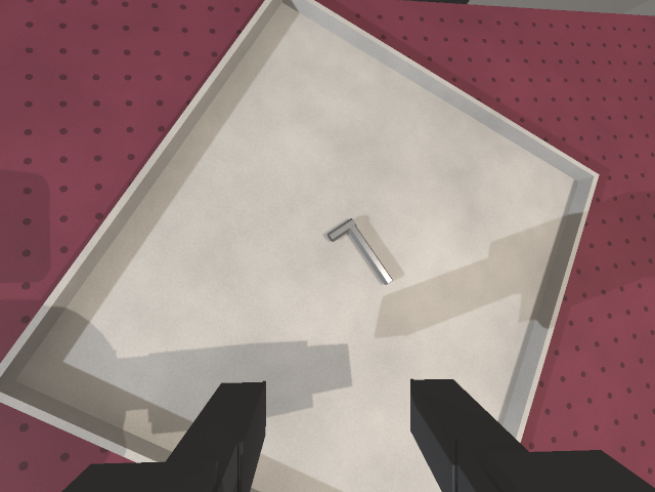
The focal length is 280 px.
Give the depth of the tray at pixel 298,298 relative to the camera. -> I'd say 13.2 centimetres.
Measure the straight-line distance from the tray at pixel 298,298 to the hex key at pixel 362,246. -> That's roughly 4.0 centimetres.
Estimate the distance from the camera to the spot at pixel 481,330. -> Approximately 14.5 centimetres.
